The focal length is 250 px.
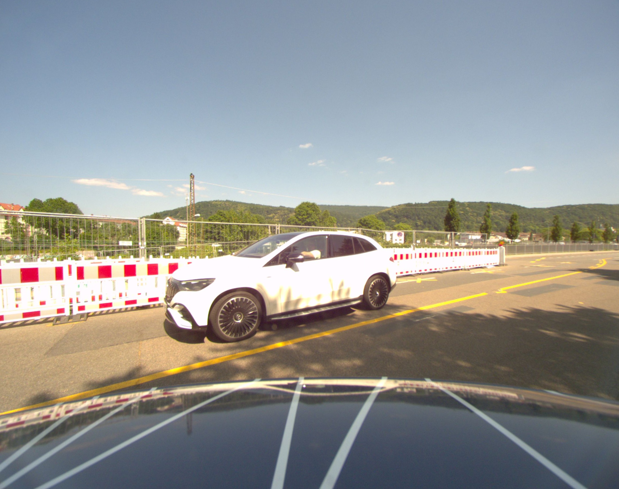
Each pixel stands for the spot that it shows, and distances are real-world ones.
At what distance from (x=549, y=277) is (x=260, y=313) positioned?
44.3 feet

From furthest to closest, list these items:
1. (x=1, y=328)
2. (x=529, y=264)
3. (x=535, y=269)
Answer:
(x=529, y=264)
(x=535, y=269)
(x=1, y=328)

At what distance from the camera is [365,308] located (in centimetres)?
496

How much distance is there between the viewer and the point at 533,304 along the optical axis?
6629 millimetres

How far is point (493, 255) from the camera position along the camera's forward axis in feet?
47.8

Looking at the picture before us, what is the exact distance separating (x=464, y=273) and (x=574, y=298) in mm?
5074

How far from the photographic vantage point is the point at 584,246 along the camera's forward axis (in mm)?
41532

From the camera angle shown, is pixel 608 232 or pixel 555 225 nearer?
pixel 555 225

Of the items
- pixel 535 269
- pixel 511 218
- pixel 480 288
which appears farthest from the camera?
pixel 511 218

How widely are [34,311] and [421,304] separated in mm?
8220

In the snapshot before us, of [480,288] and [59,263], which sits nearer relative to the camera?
[480,288]

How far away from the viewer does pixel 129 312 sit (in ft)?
15.6

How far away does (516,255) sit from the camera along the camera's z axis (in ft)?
90.7

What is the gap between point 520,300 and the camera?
6971mm

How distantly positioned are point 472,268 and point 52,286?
15.9 meters

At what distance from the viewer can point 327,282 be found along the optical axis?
14.4 feet

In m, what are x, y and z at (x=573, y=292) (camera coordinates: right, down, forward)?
(8.45, 1.57, 8.12)

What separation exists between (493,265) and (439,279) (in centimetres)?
680

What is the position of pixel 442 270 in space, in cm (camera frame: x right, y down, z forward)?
(619, 125, 1169)

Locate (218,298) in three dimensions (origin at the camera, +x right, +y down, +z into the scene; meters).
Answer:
(-1.26, 0.75, 3.31)

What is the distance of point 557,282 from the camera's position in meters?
9.91

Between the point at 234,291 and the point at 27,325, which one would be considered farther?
the point at 27,325

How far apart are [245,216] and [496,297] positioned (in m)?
19.4
